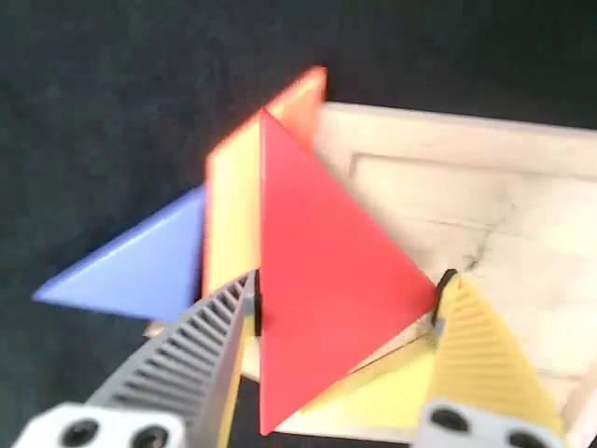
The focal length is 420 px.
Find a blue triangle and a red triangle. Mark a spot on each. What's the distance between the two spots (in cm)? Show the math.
Blue triangle: at (144, 274), depth ≈ 12.5 cm
Red triangle: at (340, 288), depth ≈ 11.4 cm
Gap across the image ≈ 5.7 cm
Depth gap = 12.5 - 11.4 = 1.1 cm
Straight-line distance = √(gap across the image² + depth gap²) = √(5.7² + 1.1²) = 5.8 cm
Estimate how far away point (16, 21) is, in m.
0.10
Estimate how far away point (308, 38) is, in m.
0.10
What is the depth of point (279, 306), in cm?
11.3
